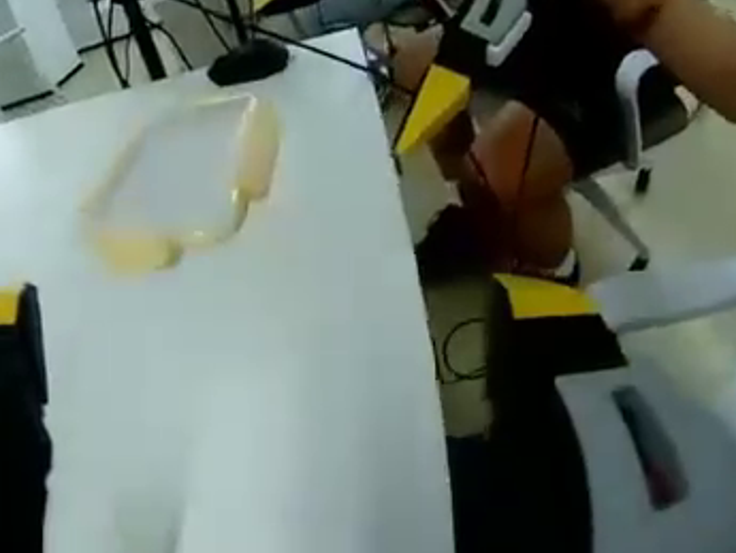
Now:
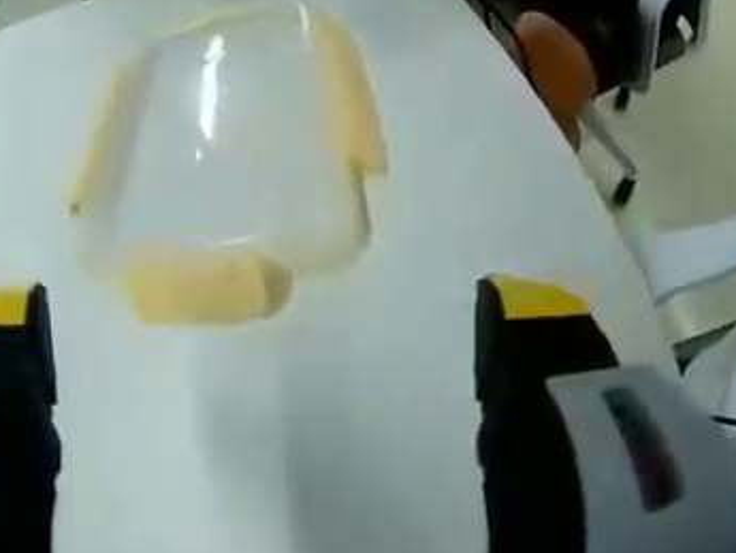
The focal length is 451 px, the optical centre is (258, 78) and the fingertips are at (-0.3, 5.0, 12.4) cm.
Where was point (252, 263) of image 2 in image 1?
[165, 242]
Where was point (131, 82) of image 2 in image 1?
[130, 147]
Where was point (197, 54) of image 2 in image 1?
[177, 129]
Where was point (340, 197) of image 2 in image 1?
[230, 210]
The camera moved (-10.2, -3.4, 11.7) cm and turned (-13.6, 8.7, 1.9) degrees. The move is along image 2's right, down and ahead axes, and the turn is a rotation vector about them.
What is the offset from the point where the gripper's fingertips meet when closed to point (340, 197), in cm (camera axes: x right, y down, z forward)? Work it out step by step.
Same point in image 1: (230, 210)
Lens distortion: small
With the camera's turn undone = (230, 210) rotated by (13.6, -8.7, -1.9) degrees = (165, 103)
Parallax in x = 165 - 340 = -175 px
Pixels from centre = 165 - 258 = -93 px
Depth = (focal length × move right - pixels from centre × move ahead) / parallax = (451 × (-10.2) - (-93) × 11.7) / (-175) = (-4600.2 - (-1088.1)) / (-175) = -3512.1 / (-175) = 20.1 cm
Right of the camera ≈ 3.8 cm
Down from the camera ≈ 5.5 cm
From the fingertips = (right, down, depth) - fingertips = (3.8, 5.5, 20.1) - (-0.3, 5.0, 12.4) = (4.1, 0.5, 7.7) cm
Would the fingertips close on that exact spot? no
